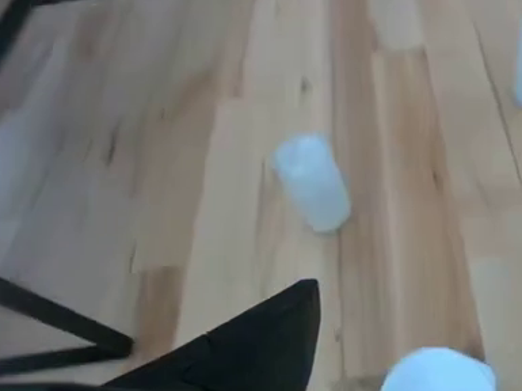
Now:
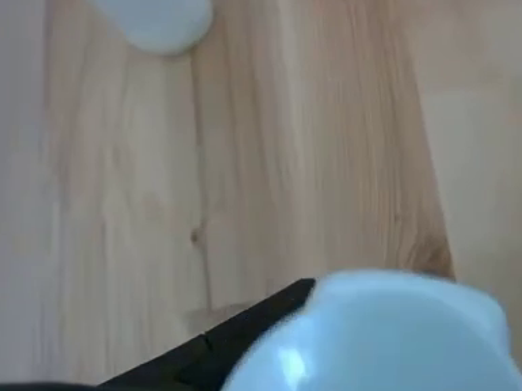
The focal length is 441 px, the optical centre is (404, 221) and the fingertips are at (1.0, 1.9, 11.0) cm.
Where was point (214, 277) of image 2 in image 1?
[347, 360]
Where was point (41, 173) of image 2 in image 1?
[250, 291]
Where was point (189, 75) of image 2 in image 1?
[336, 245]
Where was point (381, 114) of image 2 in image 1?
[446, 269]
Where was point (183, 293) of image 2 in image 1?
[328, 370]
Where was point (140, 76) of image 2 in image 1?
[308, 243]
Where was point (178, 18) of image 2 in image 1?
[334, 213]
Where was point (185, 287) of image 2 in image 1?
[329, 366]
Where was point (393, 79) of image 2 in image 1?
[454, 249]
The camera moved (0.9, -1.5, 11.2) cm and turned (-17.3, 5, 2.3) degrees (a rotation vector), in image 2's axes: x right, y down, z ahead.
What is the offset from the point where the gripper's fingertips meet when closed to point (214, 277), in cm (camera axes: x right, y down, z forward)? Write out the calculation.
In image 1: (347, 360)
Lens distortion: small
Corrected for the turn = (347, 360) rotated by (17.3, -5, -2.3) degrees = (314, 226)
Shift in x = 314 - 214 = 100 px
Pixels from centre = 314 - 404 = -90 px
Depth = (focal length * move right - pixels from centre * move ahead) / shift = (441 * 0.9 - (-90) * 11.2) / 100 = (396.9 - (-1008)) / 100 = 1404.9 / 100 = 14.0 cm
Right of the camera = (x - centre x) * depth / focal length = (214 - 404) * 14.0 / 441 = -6.0 cm
Down from the camera = (y - centre y) * depth / focal length = (277 - 221) * 14.0 / 441 = 1.8 cm
Offset = (right, down, depth) - fingertips = (-6.0, 1.8, 14.0) - (1.0, 1.9, 11.0) = (-7.0, -0.1, 3.0) cm
Between the fingers? no
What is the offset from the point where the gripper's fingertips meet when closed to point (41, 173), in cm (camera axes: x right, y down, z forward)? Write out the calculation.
In image 1: (250, 291)
Lens distortion: small
Corrected for the turn = (250, 291) rotated by (17.3, -5, -2.3) degrees = (206, 164)
Shift in x = 206 - 41 = 165 px
Pixels from centre = 206 - 404 = -198 px
Depth = (focal length * move right - pixels from centre * move ahead) / shift = (441 * 0.9 - (-198) * 11.2) / 165 = (396.9 - (-2217.6)) / 165 = 2614.5 / 165 = 15.8 cm
Right of the camera ~ -13.2 cm
Down from the camera ~ -1.8 cm
Offset = (right, down, depth) - fingertips = (-13.2, -1.8, 15.8) - (1.0, 1.9, 11.0) = (-14.2, -3.7, 4.8) cm
Between the fingers? no
